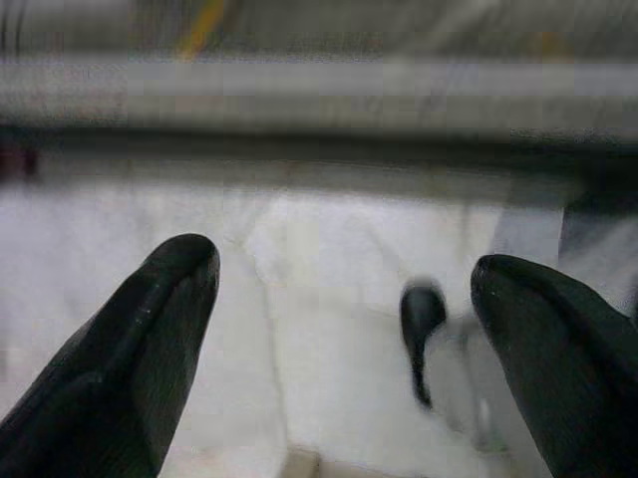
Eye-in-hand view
Operator: What's the distance to the point at (66, 310) from the camera position (centimetres)? Number only.
Robot: 73.3
Operator: What's the distance to the point at (306, 244) from the camera position (centimetres)? Number only.
Robot: 66.2
Operator: Is the point at (190, 456) in excess of 30 cm from the lens?
Robot: Yes
Operator: What distance is the point at (282, 363) from the camera at (centimetres)? Number only.
Robot: 66.0
Operator: depth of the point at (440, 270)
I need it in centimetres. Number only.
Robot: 63.2
Operator: Do you think the point at (384, 393) or the point at (191, 246) is closer to the camera?
Robot: point at (191, 246)
Operator: Checking: how far is the point at (384, 393) from the point at (440, 270) (centimetres)? Number only.
Robot: 21.2
